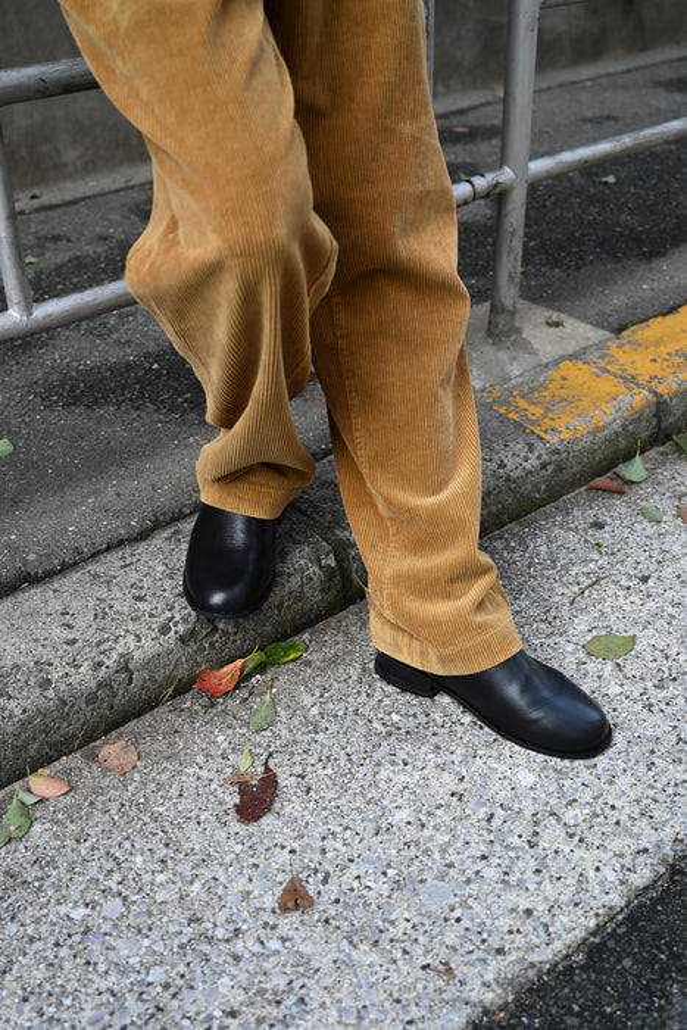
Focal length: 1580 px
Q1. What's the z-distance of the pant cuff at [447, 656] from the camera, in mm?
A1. 1740 mm

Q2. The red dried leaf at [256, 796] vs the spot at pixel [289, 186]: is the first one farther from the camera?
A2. Yes

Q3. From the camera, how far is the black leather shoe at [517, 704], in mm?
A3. 1729 mm

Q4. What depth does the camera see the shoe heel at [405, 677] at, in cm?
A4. 181.1 cm

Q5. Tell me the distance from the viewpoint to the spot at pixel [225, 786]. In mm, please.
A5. 1708 mm

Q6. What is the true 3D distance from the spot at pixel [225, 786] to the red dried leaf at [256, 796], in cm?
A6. 3.8 cm

